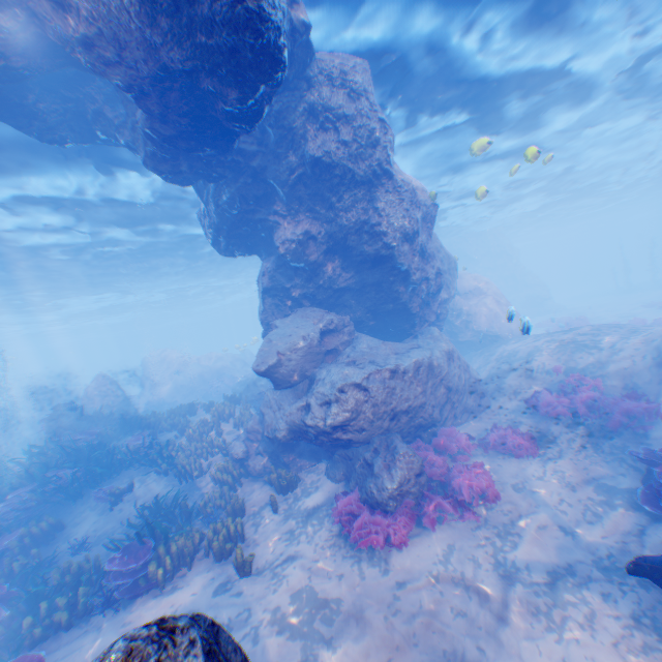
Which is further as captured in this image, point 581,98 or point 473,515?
point 581,98

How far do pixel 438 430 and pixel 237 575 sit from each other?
6820mm

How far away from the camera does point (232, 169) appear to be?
32.4 feet

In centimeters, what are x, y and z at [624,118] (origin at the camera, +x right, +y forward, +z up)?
(1694, 1912, 1228)

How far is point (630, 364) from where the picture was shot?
1119 cm

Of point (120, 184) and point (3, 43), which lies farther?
point (120, 184)

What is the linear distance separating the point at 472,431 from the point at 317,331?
6.60m

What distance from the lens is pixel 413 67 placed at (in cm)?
1128

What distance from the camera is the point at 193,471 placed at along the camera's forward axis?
11.7 meters

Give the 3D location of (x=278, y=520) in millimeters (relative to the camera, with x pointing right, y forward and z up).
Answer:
(-1408, 8922, -5116)

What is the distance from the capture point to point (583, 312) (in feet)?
114

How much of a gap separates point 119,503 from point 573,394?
15.4 m

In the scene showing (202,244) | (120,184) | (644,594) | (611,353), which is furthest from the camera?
(202,244)

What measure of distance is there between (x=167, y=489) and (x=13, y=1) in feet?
40.6

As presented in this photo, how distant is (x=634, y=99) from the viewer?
17094mm

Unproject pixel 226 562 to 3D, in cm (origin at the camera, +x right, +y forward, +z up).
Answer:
(-247, 777, -543)

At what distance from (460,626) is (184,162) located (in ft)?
39.2

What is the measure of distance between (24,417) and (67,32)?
45.7 m

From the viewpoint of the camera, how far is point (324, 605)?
238 inches

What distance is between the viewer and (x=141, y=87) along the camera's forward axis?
643 cm

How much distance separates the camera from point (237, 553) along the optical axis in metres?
7.13

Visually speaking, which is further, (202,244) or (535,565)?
(202,244)

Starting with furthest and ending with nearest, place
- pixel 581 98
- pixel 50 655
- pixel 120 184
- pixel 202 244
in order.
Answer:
pixel 202 244 > pixel 581 98 > pixel 120 184 > pixel 50 655
